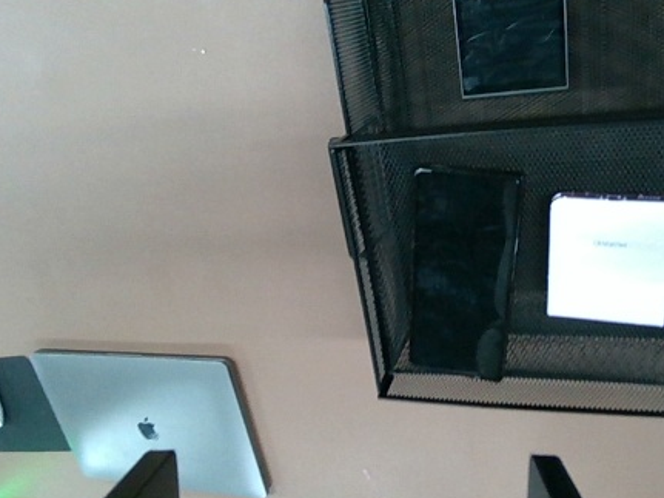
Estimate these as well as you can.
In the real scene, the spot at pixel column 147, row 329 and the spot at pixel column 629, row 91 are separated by 58.3 cm, point to point.
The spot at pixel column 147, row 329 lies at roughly 74.0 cm from the camera.
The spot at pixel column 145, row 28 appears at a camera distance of 57.7 cm.
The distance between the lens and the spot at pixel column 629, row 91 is 43.7 cm.
